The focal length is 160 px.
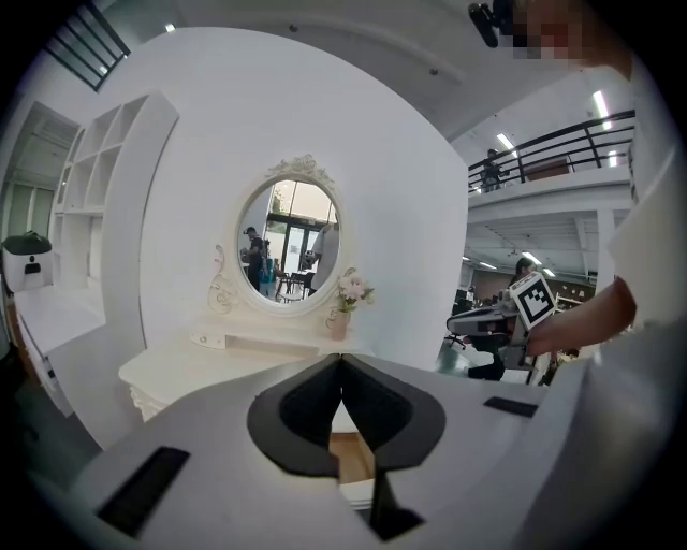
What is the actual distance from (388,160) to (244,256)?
2.779 feet

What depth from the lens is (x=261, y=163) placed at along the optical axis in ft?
1.94

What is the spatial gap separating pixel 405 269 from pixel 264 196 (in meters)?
0.77

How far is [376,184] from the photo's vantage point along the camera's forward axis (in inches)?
28.35

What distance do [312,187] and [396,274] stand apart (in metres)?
0.58

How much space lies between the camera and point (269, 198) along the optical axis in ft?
2.12

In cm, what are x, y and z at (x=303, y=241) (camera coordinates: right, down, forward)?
(-17.8, -16.0, 70.9)

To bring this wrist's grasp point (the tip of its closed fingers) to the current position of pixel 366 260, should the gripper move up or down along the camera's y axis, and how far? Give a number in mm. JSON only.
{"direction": "up", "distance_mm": 130}

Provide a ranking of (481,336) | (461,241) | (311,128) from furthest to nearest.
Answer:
(461,241) > (311,128) > (481,336)

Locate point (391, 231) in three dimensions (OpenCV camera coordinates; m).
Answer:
(0.241, -0.225, 0.770)

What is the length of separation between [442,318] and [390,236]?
2.116 ft

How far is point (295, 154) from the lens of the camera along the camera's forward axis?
613 mm

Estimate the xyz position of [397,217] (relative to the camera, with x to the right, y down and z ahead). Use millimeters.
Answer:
(278, -300, 770)

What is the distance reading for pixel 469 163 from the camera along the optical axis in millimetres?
3237

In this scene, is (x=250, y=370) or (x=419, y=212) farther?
(x=419, y=212)

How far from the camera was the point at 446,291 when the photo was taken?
0.92 m

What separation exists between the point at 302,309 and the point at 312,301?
6.2 centimetres

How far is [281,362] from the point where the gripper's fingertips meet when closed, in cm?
59.8

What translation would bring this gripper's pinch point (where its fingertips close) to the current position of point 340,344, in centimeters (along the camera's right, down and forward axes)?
(-1.6, 23.1, 54.0)

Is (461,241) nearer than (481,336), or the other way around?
(481,336)

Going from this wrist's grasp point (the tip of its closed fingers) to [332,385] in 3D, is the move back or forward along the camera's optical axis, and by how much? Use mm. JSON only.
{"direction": "back", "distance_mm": 19}

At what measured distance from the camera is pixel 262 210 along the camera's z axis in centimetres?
64.8

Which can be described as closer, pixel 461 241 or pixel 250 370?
pixel 250 370

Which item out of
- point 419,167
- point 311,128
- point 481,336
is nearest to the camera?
point 481,336

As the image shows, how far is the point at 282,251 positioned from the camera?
69.6cm

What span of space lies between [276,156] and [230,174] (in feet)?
0.73

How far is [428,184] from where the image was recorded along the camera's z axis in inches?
31.35
